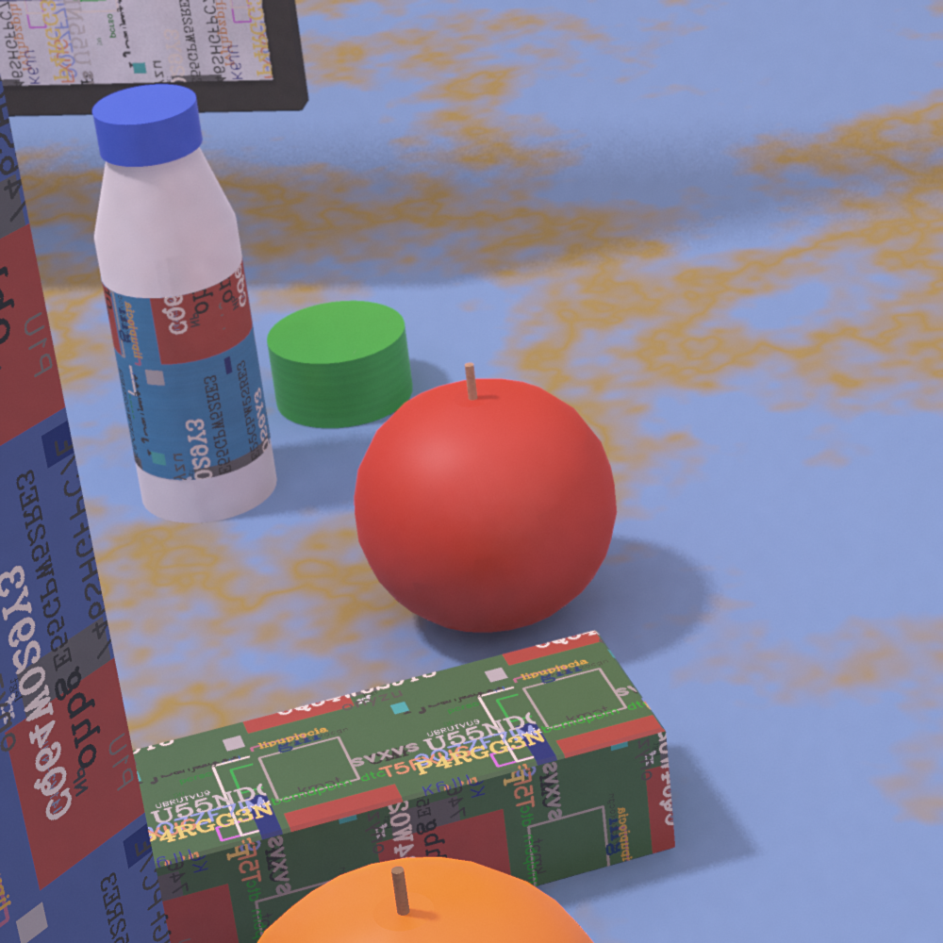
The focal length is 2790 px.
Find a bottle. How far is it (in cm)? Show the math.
Pixel: (179, 311)
Endpoints: (141, 86), (213, 520)
Span in pixels = sqrt((213 - 141)^2 + (520 - 86)^2) = 440 px
True span ≈ 13.2 cm
Depth = focal length * true span / span in pixels = 2790 * 13.2 / 440 = 83.7 cm
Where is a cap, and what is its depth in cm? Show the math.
Pixel: (339, 364)
Endpoints: (271, 374), (408, 354)
Span in pixels = sqrt((408 - 271)^2 + (374 - 354)^2) = 138 px
True span ≈ 4.4 cm
Depth = focal length * true span / span in pixels = 2790 * 4.4 / 138 = 89.0 cm
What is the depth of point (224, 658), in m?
0.78
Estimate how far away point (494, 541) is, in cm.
73.6
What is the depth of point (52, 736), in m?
0.46
